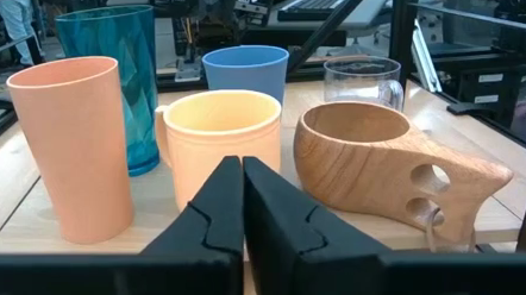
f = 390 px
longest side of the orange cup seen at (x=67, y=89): 14.1 cm
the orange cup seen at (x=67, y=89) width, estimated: 6.1 cm
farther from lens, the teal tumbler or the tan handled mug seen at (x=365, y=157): the teal tumbler
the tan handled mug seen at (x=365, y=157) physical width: 6.9 cm
